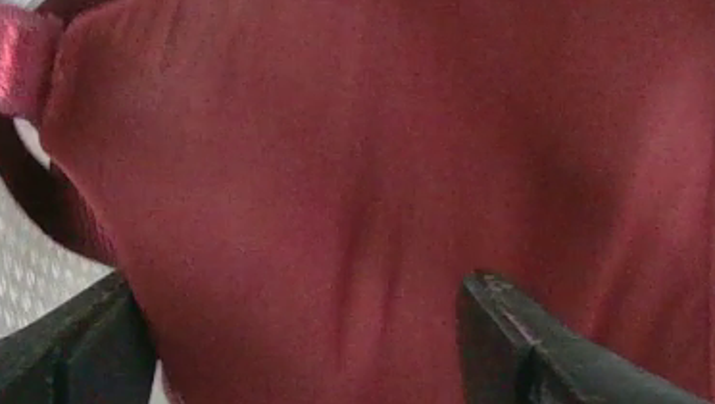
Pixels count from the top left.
Q1. Is the point at (677,231) or is the point at (108,141) the farther one from the camera?
A1. The point at (677,231).

Q2. Quick one: the point at (706,366) nearer the lens than the point at (14,379)?
A2. No.

Q3. What's the z-distance of the point at (181,333) from the camera?
A3. About 5.4 inches.

Q4. Could you tell me how far apart the point at (181,333) and the point at (14,379) really are?
A4. About 1.9 inches.

Q5. Quick sanity check: the point at (514,177) more than 3 inches out from the camera?
A5. Yes.

Q6. What depth does the camera see the point at (673,289) at?
A6. About 6.5 inches.

